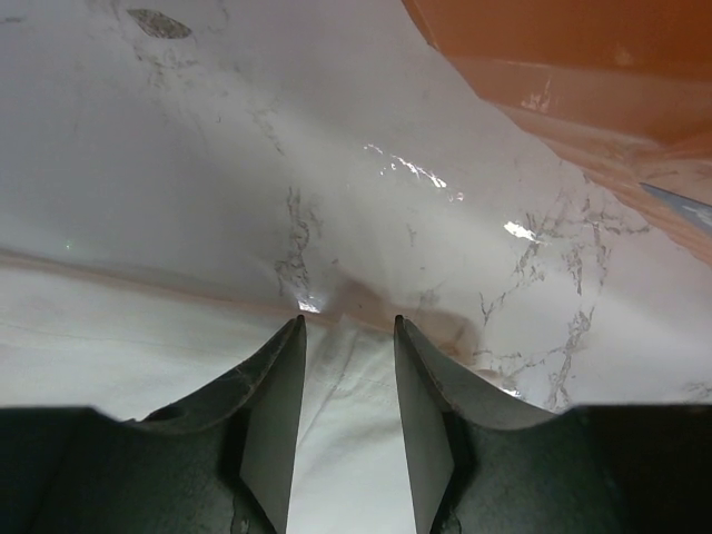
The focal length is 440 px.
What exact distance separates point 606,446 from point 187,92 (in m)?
0.118

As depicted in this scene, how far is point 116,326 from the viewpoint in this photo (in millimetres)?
133

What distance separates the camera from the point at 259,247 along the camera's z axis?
0.448ft

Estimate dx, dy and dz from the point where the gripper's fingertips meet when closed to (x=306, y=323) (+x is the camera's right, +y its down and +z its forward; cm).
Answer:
(-1.5, -0.1, 0.4)

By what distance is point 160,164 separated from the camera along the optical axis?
0.388 ft

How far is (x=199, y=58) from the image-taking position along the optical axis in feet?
0.363

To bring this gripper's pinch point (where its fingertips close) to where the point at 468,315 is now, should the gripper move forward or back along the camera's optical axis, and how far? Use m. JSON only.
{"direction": "forward", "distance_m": 0.026}

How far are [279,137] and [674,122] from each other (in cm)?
9.5

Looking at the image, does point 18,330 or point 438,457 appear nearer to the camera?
point 438,457

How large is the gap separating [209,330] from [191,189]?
47 millimetres

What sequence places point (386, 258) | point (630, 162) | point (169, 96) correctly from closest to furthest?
point (630, 162) < point (169, 96) < point (386, 258)

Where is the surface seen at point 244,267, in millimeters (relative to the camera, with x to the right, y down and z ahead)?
(-35, 0, 138)

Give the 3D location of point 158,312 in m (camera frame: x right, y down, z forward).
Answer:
(-0.061, 0.014, 0.135)

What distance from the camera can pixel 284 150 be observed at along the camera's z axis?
12.7 centimetres

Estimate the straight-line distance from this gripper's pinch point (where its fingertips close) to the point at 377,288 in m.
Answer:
0.018

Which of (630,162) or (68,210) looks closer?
(630,162)

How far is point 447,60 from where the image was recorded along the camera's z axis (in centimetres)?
12.7

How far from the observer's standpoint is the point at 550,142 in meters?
0.141

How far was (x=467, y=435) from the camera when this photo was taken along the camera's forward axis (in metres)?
0.054

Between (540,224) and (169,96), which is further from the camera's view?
(540,224)

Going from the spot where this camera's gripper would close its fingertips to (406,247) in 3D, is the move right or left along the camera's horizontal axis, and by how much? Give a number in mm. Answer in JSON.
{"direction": "right", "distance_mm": 20}

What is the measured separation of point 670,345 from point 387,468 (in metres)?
0.162

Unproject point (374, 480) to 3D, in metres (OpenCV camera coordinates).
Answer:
(0.010, 0.098, 0.200)

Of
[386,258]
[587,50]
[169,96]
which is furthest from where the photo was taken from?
[386,258]

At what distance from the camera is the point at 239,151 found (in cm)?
12.3

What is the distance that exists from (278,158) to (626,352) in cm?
19.8

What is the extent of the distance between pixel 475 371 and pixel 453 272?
5.3 centimetres
